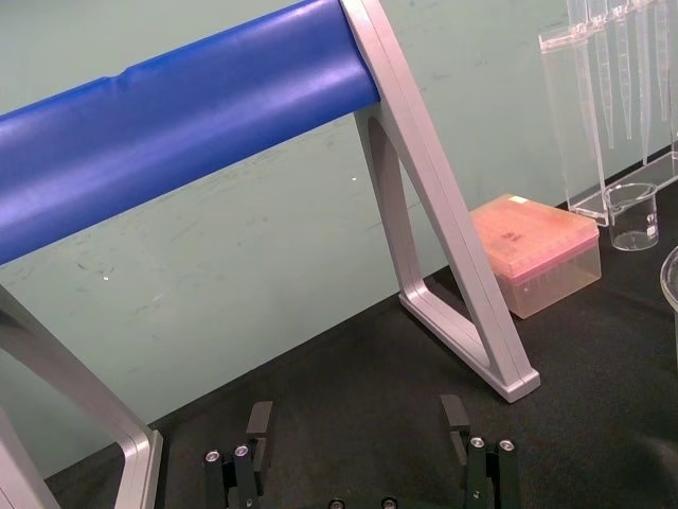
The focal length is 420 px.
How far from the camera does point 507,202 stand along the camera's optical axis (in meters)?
0.35

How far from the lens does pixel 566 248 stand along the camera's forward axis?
0.949 feet

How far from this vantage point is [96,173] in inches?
7.68

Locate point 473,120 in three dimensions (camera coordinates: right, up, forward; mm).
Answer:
(207, 214, 666)

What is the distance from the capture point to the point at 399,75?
0.20 metres

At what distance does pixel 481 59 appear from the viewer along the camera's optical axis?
63.3 cm

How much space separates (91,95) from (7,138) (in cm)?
4.2

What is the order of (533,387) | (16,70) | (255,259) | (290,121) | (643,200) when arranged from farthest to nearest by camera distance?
(255,259) > (16,70) > (643,200) > (533,387) > (290,121)

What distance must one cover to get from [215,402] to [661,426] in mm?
312

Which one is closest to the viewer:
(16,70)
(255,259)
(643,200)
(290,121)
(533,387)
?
(290,121)

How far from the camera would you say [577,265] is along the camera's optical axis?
0.981ft

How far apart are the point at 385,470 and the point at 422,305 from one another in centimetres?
13.9

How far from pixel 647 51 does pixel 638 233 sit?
13.2 cm

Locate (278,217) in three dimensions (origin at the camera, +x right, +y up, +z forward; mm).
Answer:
(-94, 53, 611)

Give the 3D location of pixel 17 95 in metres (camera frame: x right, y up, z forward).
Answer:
(-0.368, 0.180, 0.471)

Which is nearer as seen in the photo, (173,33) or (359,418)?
(359,418)

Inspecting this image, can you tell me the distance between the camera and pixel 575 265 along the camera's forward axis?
11.76 inches

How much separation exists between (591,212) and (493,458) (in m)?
0.26

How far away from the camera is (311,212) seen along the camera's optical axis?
0.62 metres

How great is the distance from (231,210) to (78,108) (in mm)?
396

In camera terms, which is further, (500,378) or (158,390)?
(158,390)

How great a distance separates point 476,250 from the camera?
8.88 inches

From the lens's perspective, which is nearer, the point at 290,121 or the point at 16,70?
the point at 290,121
